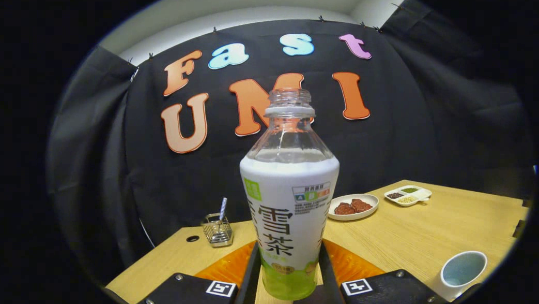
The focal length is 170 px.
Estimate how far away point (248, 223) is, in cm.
60.0
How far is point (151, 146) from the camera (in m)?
0.64
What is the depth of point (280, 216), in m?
0.09
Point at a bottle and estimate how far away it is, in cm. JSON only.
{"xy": [288, 164], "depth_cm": 8.0}
